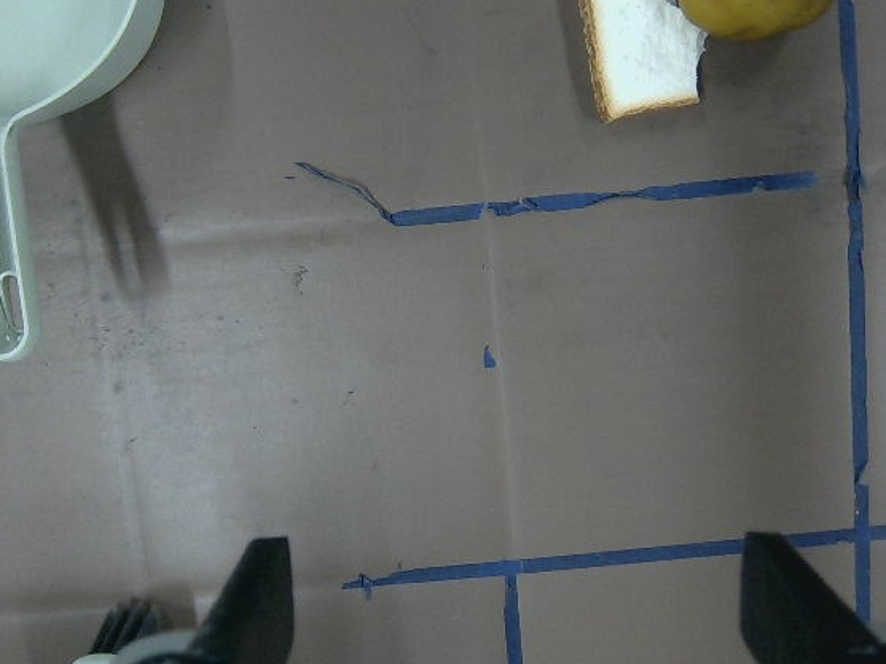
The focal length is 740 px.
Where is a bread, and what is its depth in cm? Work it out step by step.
Pixel: (644, 48)
Endpoints: (583, 31), (680, 14)
Apparent size = √((680 − 583)² + (31 − 14)²) = 98 px
True size ≈ 5.8 cm
Depth = focal length × true size ÷ apparent size = 740 × 5.8 ÷ 98 = 43.8 cm
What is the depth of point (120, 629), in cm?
49.3
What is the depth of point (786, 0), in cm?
40.2
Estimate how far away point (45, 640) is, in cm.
50.2
